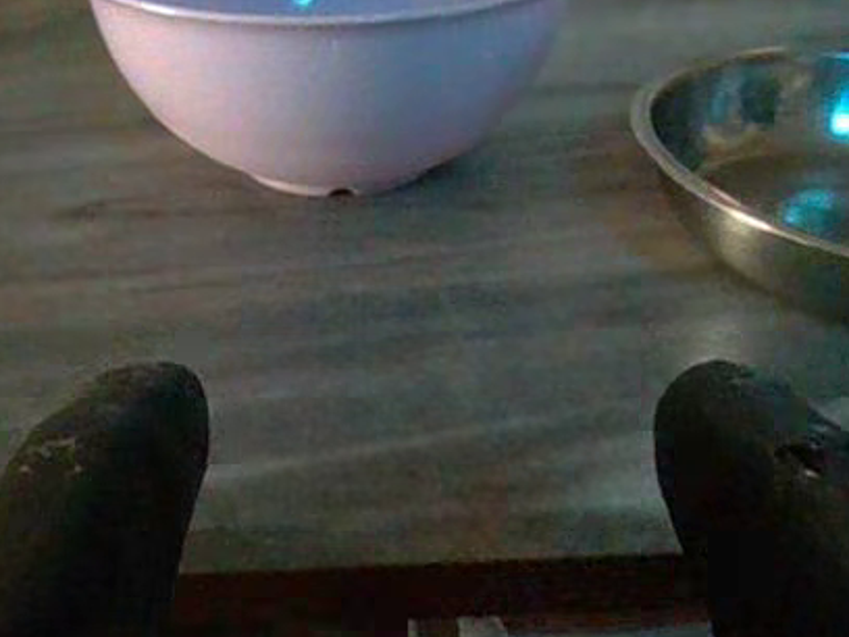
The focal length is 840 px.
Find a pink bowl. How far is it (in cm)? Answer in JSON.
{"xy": [327, 32], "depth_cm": 20.3}
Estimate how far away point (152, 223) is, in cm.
24.2
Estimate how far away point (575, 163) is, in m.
0.273
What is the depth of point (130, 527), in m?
0.073
